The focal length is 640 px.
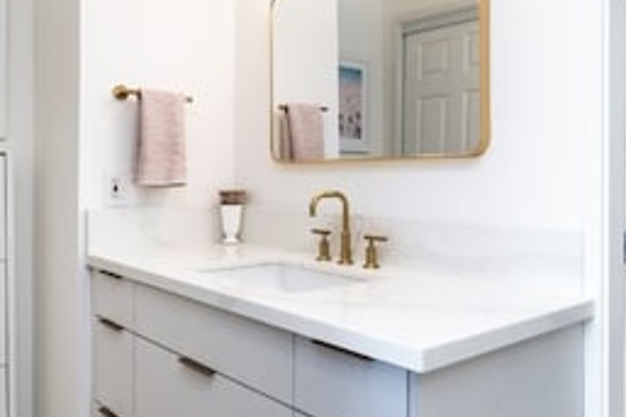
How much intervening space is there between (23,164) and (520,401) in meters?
2.14

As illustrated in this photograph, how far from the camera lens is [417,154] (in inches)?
70.9

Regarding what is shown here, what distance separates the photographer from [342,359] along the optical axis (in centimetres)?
117

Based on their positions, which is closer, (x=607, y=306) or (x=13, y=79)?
(x=607, y=306)

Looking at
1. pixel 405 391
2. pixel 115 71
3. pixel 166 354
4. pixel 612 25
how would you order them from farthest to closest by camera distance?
pixel 115 71
pixel 166 354
pixel 612 25
pixel 405 391

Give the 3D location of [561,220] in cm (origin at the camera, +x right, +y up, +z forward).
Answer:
(57, -3, 143)

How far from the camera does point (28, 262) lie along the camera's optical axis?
2.63 meters

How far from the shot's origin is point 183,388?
5.48 ft

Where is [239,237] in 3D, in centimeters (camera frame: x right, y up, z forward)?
(-27, -11, 247)

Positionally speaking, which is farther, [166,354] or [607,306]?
[166,354]

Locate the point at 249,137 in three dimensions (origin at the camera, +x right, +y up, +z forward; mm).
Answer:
(-235, 276, 2477)

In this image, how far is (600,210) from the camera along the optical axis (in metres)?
1.35

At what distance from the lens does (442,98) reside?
5.67 ft

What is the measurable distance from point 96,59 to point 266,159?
68 cm

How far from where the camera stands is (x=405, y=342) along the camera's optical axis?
103 cm

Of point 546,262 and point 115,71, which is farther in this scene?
point 115,71

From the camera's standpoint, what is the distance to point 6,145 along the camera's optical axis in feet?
8.46

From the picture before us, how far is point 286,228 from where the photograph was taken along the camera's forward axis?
2293 millimetres

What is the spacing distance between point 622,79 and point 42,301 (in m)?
2.19

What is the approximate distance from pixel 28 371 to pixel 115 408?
0.81m

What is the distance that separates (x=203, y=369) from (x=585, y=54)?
3.77 feet

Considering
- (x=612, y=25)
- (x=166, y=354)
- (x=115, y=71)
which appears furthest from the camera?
(x=115, y=71)

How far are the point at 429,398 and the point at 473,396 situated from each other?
13cm
